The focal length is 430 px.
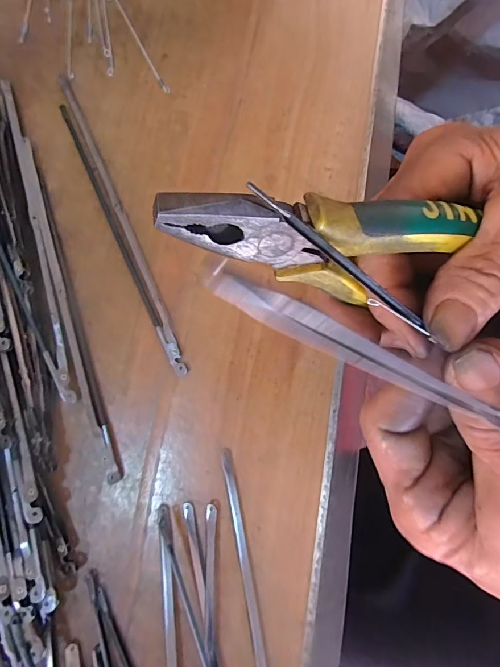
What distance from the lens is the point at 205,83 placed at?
9.61 inches

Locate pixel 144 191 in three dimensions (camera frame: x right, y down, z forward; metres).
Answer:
(-0.059, -0.080, 0.232)

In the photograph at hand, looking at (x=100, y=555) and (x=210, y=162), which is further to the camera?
(x=210, y=162)

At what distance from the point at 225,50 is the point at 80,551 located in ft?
0.933

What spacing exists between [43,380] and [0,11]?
23.3cm

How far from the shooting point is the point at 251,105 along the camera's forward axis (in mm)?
243

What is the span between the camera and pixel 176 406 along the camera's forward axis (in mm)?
221

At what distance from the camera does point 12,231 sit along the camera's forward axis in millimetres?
219

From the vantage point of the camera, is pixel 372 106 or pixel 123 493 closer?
pixel 123 493

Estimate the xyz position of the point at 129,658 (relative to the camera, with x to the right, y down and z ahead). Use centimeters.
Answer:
(-5.4, 14.5, 20.5)

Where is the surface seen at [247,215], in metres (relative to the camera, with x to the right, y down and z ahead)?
(-0.001, -0.035, 0.123)

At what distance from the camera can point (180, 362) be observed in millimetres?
220

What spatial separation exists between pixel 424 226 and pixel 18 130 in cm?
23.1

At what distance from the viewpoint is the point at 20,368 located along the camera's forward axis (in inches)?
8.23

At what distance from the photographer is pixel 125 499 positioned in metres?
0.212

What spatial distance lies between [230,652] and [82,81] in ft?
1.027

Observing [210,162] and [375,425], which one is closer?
[375,425]

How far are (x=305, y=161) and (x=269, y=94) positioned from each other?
1.90 inches

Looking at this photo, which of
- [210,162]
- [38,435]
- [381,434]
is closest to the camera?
[381,434]

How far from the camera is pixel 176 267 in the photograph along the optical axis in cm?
22.9

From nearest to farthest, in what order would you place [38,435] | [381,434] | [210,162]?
[381,434] < [38,435] < [210,162]

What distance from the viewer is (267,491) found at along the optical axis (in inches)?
8.60

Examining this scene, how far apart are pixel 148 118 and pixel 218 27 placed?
7.4cm
